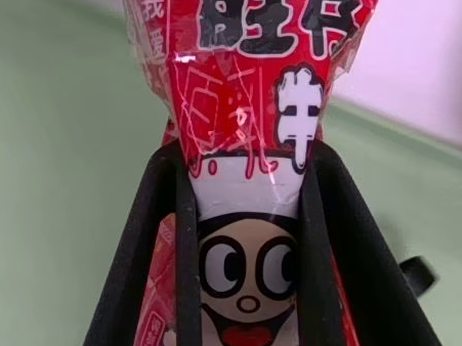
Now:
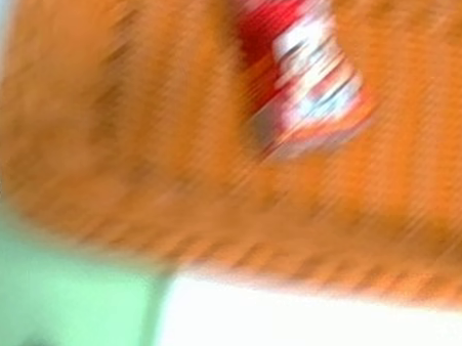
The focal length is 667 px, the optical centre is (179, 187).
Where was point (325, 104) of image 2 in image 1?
out of view
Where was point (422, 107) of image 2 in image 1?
out of view
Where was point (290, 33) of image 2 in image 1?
out of view
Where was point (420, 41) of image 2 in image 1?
out of view
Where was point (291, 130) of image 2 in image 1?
out of view
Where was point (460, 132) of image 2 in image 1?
out of view
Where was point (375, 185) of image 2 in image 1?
out of view
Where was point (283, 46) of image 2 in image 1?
out of view
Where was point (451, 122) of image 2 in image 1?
out of view
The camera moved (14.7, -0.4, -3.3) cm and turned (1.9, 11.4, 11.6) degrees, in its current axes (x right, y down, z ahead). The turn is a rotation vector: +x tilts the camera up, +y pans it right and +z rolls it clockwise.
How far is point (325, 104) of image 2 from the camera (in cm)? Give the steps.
Same point in image 1: out of view, so can't triangulate
Estimated depth ≈ 32.1 cm
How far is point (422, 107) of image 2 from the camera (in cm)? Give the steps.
Same point in image 1: out of view, so can't triangulate
Estimated depth ≈ 36.2 cm
